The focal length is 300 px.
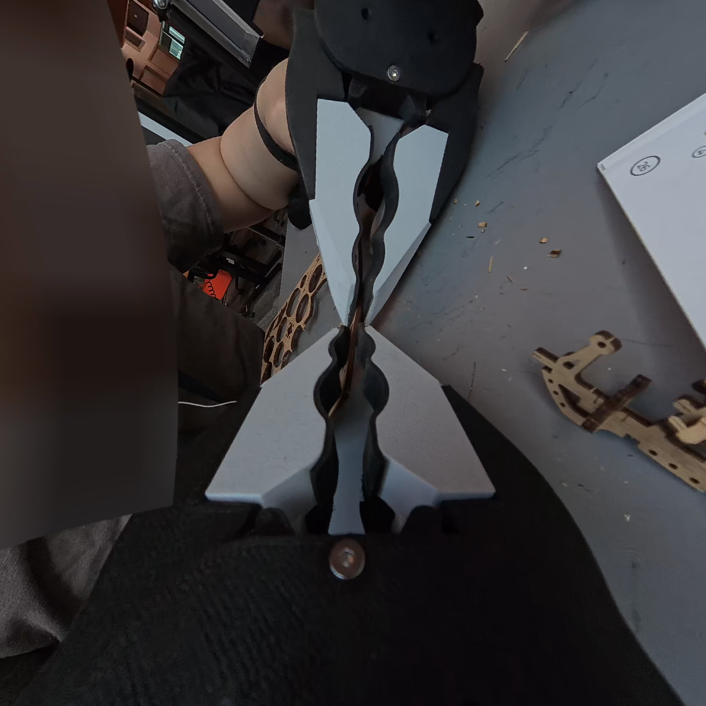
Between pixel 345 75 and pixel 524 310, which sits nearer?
pixel 524 310

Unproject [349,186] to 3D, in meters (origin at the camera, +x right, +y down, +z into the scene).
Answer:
(-0.001, -0.078, 0.139)

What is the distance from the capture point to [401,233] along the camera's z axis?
0.147 meters

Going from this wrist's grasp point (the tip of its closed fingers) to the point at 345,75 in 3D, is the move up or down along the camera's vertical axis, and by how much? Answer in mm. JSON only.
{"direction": "up", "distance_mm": 111}

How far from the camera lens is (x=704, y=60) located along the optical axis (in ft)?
0.292

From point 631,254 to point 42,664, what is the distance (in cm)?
41.2

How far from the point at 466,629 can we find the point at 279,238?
36.46 inches

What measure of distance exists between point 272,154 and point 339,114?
0.167 m

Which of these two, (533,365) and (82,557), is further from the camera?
(82,557)

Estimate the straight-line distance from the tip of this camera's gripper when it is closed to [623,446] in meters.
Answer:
0.111

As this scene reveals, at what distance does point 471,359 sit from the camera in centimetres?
12.6

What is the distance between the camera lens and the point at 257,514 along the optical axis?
61mm

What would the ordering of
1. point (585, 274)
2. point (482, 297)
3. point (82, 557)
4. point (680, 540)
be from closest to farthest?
point (680, 540) < point (585, 274) < point (482, 297) < point (82, 557)

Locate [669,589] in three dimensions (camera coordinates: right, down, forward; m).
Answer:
(0.074, 0.055, 0.069)

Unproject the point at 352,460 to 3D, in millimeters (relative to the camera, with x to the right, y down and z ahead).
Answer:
(0, 61, 168)

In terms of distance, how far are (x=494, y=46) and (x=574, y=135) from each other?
0.096m

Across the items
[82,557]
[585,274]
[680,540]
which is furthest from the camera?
[82,557]

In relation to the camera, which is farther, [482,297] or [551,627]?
[482,297]

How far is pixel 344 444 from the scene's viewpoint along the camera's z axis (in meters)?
0.177

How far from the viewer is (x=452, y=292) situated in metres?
0.142

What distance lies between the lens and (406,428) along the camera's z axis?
8.0 cm

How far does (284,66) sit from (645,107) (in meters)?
0.206

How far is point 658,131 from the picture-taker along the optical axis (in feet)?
0.302

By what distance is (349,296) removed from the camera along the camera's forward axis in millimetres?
151

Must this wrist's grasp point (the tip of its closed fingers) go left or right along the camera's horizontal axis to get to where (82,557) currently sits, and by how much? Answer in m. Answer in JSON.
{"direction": "left", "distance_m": 0.192}

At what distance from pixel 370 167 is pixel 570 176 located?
0.109m

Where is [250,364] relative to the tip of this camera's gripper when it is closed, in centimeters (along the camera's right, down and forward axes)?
(-12.0, 2.7, 19.7)
